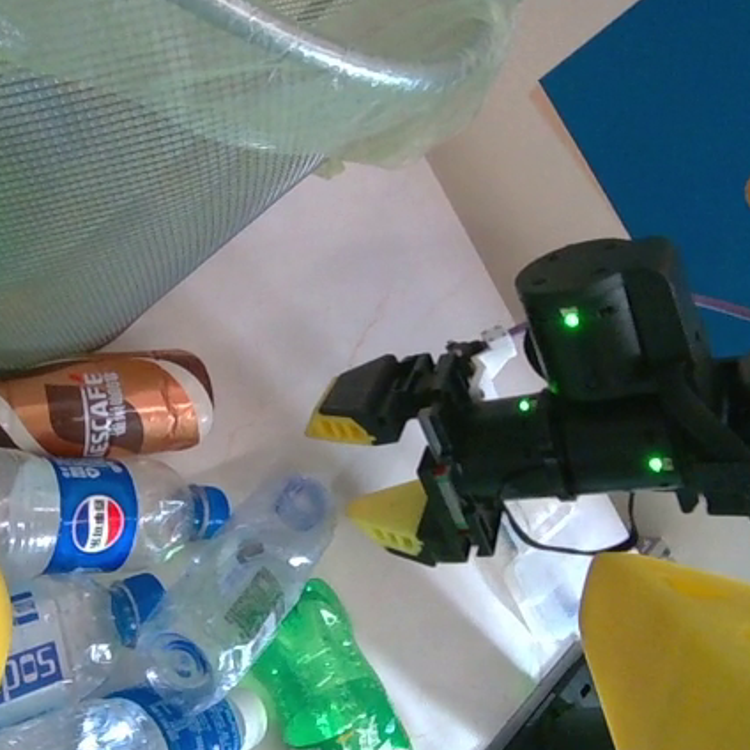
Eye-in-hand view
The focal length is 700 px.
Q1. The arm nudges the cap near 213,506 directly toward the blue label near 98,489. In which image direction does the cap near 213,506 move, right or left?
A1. left

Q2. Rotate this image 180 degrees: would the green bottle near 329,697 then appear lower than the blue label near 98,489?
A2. no

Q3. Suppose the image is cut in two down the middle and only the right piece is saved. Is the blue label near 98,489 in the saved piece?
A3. no

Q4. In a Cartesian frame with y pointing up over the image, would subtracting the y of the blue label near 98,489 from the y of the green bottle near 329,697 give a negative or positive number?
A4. negative

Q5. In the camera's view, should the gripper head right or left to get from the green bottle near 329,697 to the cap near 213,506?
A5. left

